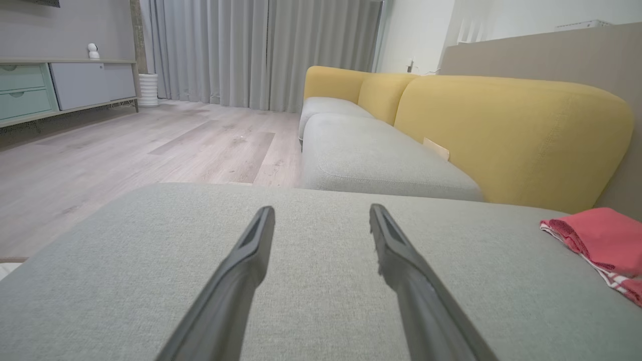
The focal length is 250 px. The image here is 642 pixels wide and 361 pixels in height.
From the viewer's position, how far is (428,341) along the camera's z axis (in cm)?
5.6

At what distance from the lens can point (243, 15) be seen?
312.7 centimetres

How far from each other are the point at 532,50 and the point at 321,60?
113.05 inches

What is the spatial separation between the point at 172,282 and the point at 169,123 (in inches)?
98.57

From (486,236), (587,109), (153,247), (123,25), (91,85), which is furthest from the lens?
(123,25)

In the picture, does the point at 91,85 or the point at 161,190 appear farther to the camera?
the point at 91,85

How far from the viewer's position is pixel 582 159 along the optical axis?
0.641 metres

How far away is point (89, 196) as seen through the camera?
40.39 inches

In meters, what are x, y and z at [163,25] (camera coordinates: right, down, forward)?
(-2.063, -2.172, 3.108)

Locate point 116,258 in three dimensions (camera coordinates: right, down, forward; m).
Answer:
(-0.240, 0.080, 0.279)

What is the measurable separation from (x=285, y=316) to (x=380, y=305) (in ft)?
0.327

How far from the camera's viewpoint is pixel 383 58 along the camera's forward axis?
9.822 ft

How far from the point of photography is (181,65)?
10.971 ft

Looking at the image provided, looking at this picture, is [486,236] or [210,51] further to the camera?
[210,51]

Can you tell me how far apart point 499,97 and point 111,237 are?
1.079 meters

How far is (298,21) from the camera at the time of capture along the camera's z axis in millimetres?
3209

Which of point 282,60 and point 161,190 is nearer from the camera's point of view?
point 161,190

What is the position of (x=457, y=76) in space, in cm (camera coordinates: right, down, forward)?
(66.3, -55.4, 116.8)

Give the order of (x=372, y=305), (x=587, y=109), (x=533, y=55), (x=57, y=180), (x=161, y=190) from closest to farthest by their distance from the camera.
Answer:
(x=372, y=305)
(x=161, y=190)
(x=587, y=109)
(x=533, y=55)
(x=57, y=180)

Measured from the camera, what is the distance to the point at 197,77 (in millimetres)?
3424

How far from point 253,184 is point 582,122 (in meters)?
1.279

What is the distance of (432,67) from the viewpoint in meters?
1.833

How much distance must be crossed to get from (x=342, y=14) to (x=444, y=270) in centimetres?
379.1
